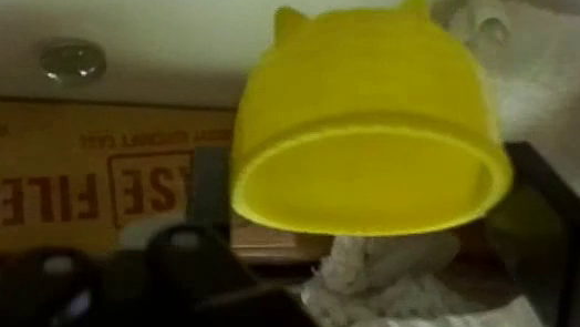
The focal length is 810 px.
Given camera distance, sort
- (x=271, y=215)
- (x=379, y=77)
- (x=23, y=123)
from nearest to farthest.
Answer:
1. (x=379, y=77)
2. (x=271, y=215)
3. (x=23, y=123)

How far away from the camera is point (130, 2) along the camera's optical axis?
21.6 centimetres

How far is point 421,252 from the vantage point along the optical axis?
294mm

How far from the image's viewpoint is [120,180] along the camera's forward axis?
0.858 feet

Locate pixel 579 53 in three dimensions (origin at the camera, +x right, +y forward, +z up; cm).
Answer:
(7.9, 22.8, 3.0)

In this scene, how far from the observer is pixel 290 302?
0.337 feet

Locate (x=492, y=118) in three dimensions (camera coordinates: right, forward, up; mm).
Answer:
(36, 152, 9)

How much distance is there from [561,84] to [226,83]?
4.05 inches

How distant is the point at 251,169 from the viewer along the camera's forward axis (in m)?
0.146

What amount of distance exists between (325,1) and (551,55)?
0.205ft

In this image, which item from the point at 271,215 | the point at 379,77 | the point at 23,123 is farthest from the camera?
the point at 23,123

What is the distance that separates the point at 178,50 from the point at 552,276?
13.8 cm

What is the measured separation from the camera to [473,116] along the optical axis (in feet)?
0.479

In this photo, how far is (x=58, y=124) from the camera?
0.260 m

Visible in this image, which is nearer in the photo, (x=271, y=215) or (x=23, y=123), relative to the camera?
(x=271, y=215)

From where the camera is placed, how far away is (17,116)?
0.255 m

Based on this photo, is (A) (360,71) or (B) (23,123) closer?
(A) (360,71)

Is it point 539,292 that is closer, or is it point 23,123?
point 539,292

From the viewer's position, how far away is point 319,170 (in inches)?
7.10

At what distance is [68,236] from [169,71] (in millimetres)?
60

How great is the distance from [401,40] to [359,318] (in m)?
0.169

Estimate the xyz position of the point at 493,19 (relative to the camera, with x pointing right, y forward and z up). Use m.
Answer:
(0.054, 0.222, 0.039)

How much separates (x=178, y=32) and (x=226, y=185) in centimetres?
10.1
